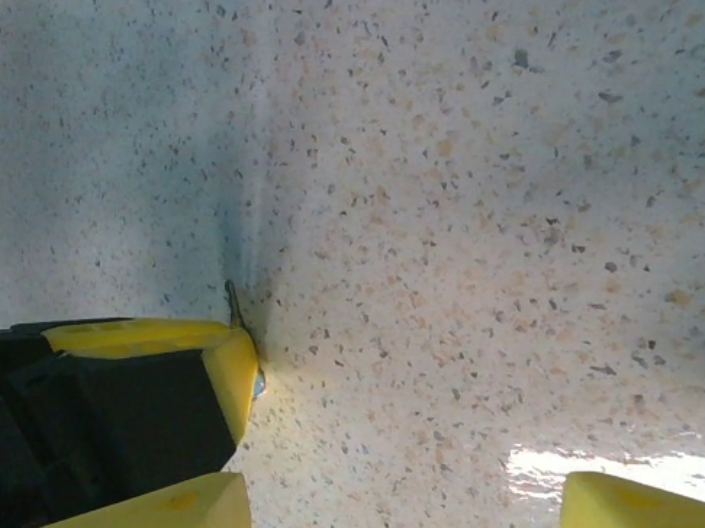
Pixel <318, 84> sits 6.4 inches from the camera.
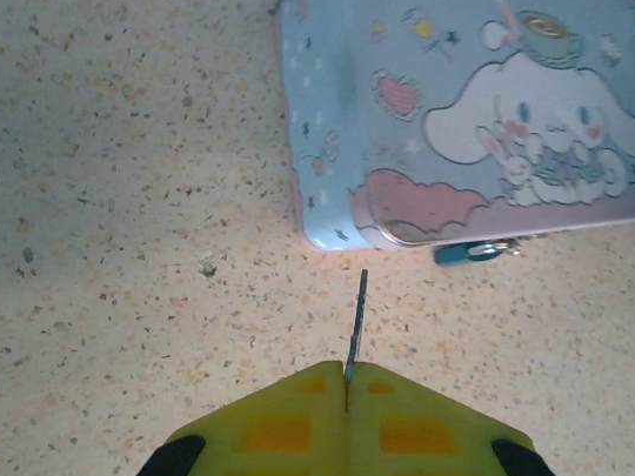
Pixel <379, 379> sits 3.2 inches from the camera.
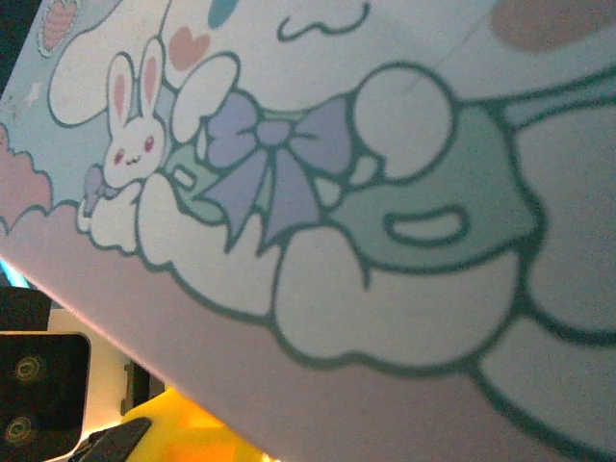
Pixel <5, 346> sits 4.6 inches from the camera.
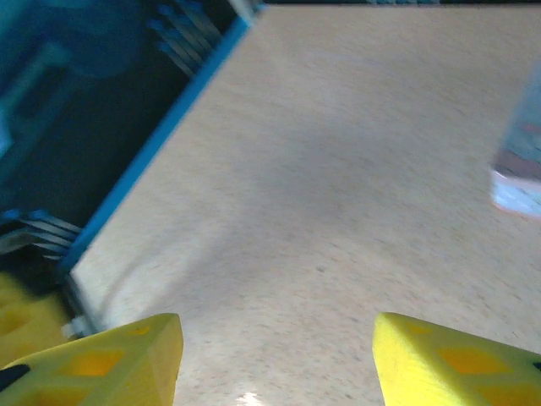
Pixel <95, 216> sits 29.3 inches from the camera.
